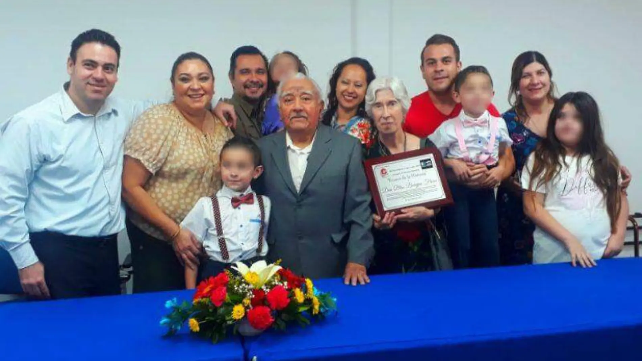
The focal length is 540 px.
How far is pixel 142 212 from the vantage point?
2.63m

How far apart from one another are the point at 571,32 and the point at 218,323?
12.6 feet

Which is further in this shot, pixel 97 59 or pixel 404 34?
pixel 404 34

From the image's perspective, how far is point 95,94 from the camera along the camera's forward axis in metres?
2.55

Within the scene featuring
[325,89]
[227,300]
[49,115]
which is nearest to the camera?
[227,300]

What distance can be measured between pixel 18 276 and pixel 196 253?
0.93m

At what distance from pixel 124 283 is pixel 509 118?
256cm

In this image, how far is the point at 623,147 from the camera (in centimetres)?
454

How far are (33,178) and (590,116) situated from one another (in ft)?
9.06

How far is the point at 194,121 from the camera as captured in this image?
9.09ft

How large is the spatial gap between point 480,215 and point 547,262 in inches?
16.9

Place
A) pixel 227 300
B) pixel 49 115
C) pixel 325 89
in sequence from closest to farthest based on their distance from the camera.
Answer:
pixel 227 300 < pixel 49 115 < pixel 325 89

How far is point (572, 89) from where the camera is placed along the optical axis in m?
4.43

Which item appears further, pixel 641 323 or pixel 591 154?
pixel 591 154

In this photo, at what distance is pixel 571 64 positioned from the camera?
4.40 meters

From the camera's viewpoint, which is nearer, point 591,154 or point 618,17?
point 591,154

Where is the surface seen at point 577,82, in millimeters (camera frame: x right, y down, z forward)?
(2088, -794, 4418)

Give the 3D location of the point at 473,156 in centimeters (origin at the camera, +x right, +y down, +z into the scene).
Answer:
(81, -13, 288)

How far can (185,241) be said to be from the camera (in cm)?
261

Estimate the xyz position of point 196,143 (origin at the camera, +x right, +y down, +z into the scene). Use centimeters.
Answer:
(-62, -18, 270)

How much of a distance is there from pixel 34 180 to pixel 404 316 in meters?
1.77

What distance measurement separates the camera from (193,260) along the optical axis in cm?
265

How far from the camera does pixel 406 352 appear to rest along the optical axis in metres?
1.78
